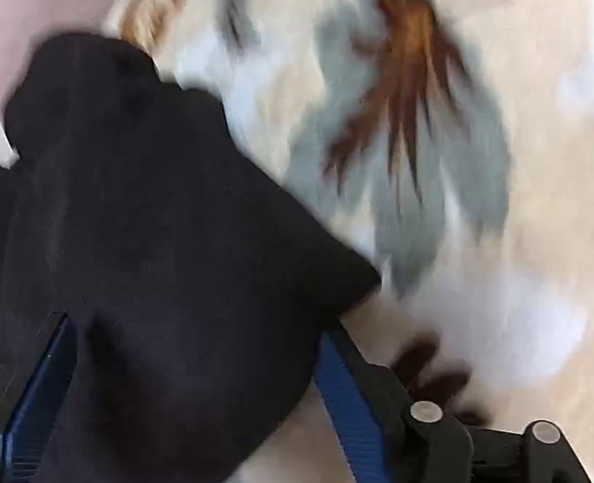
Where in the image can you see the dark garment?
(125, 226)

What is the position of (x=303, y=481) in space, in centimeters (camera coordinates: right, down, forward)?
(0.8, 10.7, 17.9)

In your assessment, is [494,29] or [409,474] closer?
[409,474]

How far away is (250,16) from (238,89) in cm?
5.4

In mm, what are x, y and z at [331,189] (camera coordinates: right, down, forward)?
(17, -24, 207)

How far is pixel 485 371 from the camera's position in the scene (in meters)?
0.145

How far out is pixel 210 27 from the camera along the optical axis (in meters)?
0.288

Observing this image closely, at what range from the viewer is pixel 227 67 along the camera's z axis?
267 millimetres

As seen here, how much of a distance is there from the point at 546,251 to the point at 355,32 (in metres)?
0.138

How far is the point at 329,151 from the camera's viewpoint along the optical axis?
0.209 metres

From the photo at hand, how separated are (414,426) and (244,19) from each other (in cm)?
26.4

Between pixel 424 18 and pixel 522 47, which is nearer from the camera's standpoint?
pixel 522 47

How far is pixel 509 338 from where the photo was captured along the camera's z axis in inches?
5.63

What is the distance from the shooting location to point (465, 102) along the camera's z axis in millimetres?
166

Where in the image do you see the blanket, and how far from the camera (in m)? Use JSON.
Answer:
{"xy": [520, 67], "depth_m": 0.153}

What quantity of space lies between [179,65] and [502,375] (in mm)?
290

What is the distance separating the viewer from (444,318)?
160 mm

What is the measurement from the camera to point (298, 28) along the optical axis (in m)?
0.231
